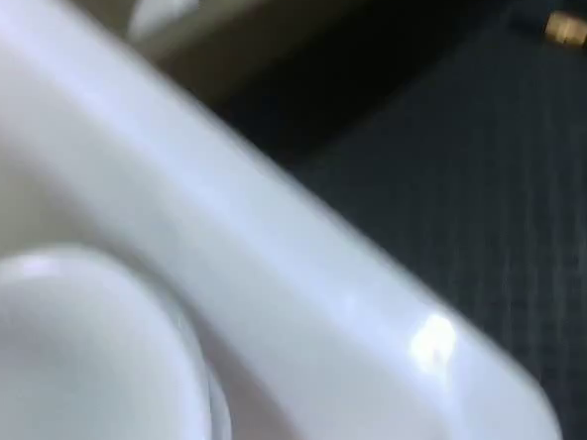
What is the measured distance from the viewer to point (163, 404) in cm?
29.9

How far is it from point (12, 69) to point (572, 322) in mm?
228

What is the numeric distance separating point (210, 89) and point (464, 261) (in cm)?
13.7

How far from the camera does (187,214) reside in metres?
0.234

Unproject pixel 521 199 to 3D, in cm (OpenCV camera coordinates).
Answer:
(10.1, -0.9, 39.2)

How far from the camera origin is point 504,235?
383 millimetres

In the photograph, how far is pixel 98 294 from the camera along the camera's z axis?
0.314 meters

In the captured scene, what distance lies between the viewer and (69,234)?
0.398m

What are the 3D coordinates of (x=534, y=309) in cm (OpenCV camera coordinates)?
(10.0, 3.7, 36.2)

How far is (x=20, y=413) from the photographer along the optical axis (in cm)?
32.2

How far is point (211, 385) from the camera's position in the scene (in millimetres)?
306

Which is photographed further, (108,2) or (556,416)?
(108,2)

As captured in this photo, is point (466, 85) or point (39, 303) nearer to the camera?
point (39, 303)

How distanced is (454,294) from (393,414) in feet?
0.496

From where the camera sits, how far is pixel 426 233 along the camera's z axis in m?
0.389

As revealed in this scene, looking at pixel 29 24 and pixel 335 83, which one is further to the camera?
pixel 335 83

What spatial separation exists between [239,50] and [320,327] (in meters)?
0.200

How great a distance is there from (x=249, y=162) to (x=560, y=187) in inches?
8.29

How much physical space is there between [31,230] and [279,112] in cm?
12.2

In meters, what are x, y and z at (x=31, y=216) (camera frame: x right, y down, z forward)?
(-0.112, -0.001, 0.411)

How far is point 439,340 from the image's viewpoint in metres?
0.205
